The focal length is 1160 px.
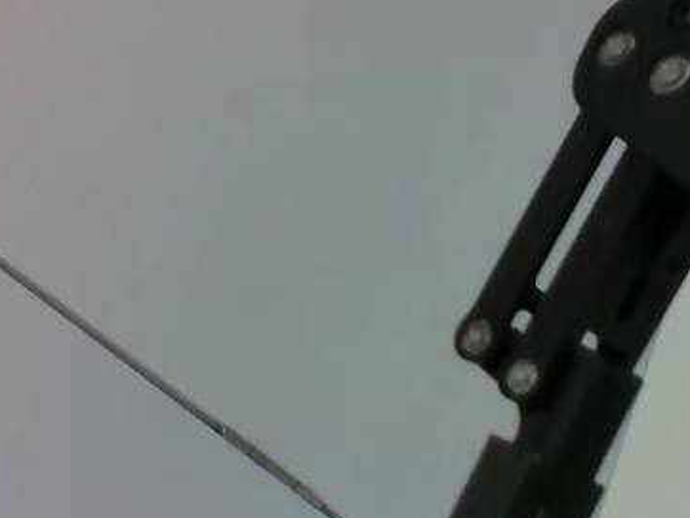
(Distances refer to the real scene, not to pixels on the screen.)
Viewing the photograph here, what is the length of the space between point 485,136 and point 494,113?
0.013 metres

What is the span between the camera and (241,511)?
38.7 cm

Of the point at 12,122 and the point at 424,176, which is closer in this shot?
the point at 12,122

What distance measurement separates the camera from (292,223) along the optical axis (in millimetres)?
426

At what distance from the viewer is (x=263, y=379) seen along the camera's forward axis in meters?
0.404

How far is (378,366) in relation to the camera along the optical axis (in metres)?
0.433

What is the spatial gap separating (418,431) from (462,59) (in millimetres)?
161

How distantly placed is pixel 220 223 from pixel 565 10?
0.720 ft

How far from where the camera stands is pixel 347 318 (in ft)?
1.413

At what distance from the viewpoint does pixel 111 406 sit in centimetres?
37.1

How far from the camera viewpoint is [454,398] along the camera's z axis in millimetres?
450

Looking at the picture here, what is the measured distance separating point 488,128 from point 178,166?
0.151 metres

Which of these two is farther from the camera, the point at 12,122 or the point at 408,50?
the point at 408,50

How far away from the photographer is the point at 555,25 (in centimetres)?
53.5

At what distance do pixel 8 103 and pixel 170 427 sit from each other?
0.116 metres

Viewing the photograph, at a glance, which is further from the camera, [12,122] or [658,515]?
[658,515]

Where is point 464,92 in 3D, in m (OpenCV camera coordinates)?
(0.050, -0.069, 0.492)

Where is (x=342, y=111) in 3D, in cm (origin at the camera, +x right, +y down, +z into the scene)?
(-0.1, -5.7, 45.2)

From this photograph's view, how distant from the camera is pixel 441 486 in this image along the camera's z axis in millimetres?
436

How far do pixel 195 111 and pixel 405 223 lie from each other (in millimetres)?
96

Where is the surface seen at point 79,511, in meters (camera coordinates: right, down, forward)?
(-0.083, 0.079, 0.357)
